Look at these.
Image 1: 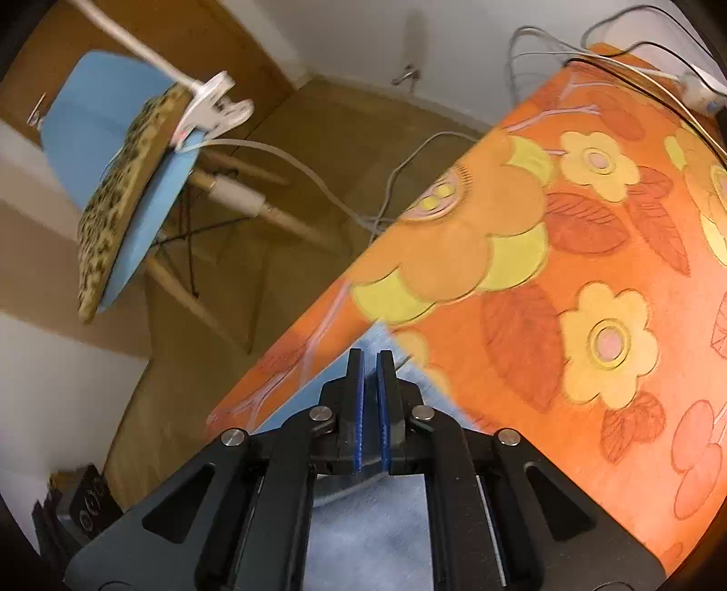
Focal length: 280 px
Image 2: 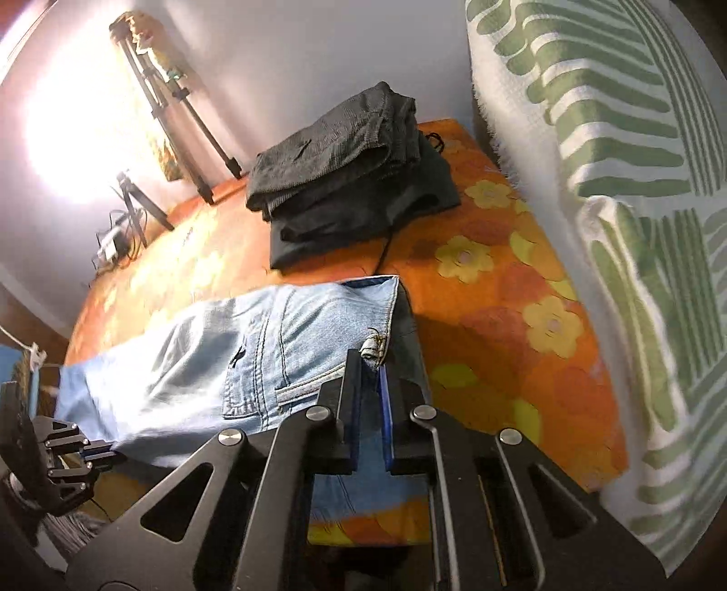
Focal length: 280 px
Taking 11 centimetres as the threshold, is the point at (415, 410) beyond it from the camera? Nope
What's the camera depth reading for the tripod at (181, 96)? ~37 centimetres
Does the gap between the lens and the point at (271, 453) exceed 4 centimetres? Yep
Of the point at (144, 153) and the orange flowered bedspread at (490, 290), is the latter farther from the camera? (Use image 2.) Nope
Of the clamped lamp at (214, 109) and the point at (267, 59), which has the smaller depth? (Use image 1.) The clamped lamp at (214, 109)
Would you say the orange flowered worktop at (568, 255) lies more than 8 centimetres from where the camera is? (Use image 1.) Yep
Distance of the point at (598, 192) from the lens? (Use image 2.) ~22 centimetres
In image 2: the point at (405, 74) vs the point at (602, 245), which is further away The point at (405, 74)
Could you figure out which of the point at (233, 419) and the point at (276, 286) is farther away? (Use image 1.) The point at (276, 286)
